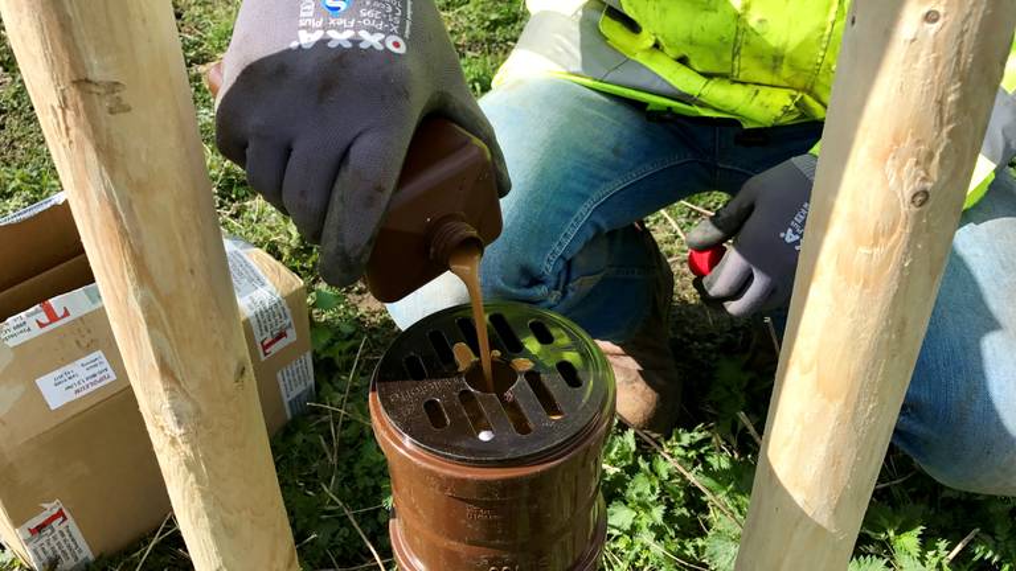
The slotted metal lid at pixel (x=524, y=373) is at a depth of 794 mm.
The distance from the camera to the work boot at pixel (x=647, y=362) comes out to 1145 mm.
Comparing the spot at pixel (x=176, y=109) and the box label at pixel (x=259, y=303), the smaller distance from the camera belongs to the spot at pixel (x=176, y=109).
